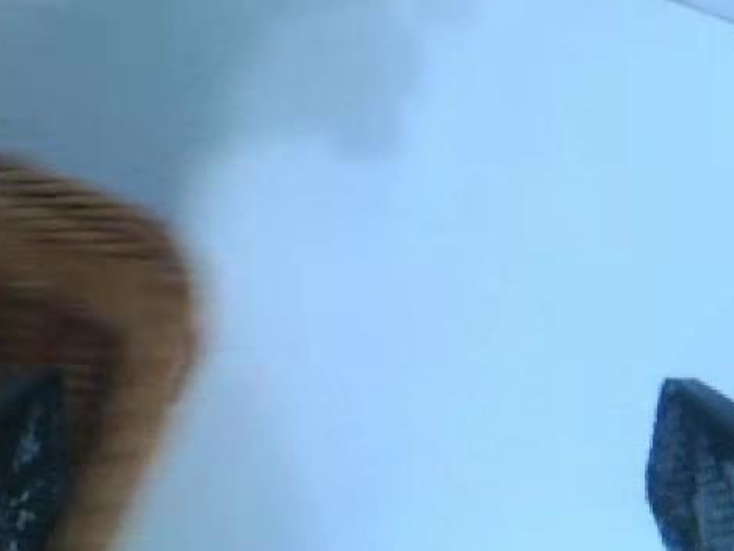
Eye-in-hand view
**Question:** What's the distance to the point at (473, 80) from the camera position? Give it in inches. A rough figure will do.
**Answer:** 12 inches

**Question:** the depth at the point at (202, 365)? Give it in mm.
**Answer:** 297 millimetres

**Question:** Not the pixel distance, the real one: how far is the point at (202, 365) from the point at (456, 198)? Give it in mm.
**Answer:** 112 millimetres

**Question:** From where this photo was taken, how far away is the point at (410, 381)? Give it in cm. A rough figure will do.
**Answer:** 30 centimetres

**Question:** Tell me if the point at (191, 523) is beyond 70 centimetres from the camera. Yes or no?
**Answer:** no

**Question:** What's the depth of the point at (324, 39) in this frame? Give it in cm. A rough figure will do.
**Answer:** 30 centimetres

